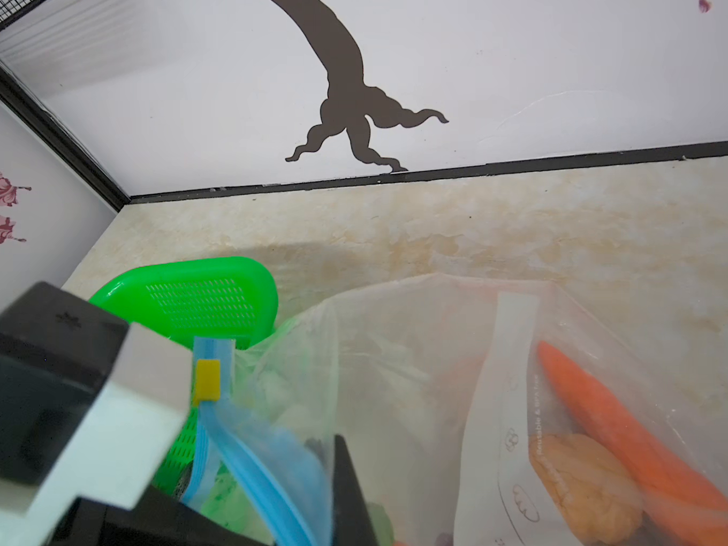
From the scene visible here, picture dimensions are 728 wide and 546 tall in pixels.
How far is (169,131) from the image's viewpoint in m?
0.576

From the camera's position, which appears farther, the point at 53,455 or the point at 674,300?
the point at 674,300

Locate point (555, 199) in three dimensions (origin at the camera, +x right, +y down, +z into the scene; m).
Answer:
(0.199, -0.074, 0.404)

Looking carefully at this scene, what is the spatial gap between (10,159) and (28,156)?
0.029 meters

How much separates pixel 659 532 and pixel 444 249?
25.2 centimetres

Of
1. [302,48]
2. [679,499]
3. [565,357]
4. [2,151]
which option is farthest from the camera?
[2,151]

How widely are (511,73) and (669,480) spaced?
362 millimetres

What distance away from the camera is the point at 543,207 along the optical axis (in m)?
0.402

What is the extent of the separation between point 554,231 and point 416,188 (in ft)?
0.545

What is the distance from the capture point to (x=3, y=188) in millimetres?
562

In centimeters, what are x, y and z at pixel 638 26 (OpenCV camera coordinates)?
(25.5, -21.7, 35.8)

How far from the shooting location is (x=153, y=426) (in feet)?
0.260

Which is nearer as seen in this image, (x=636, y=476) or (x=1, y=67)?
(x=636, y=476)

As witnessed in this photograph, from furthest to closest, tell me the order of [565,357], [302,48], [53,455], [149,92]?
1. [149,92]
2. [302,48]
3. [565,357]
4. [53,455]

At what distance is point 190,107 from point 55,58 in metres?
0.230

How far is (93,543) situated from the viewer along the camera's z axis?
0.110 meters

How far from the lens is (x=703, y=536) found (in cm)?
22.9

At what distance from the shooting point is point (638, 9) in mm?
349

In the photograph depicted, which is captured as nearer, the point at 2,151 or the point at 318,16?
the point at 318,16

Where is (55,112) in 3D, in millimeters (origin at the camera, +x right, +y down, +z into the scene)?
(-577, -281, 595)

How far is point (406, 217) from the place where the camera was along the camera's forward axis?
17.84 inches

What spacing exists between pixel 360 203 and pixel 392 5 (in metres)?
0.215

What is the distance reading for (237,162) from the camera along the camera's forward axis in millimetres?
593
